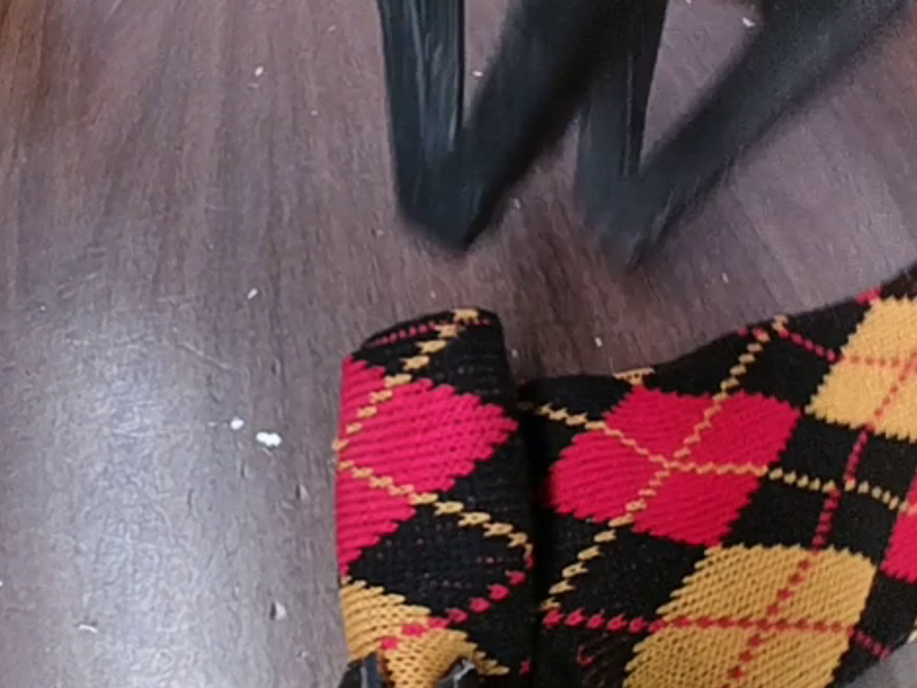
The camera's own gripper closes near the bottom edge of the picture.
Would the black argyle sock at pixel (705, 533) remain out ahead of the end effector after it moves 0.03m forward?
no

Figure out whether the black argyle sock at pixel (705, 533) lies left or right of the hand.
right

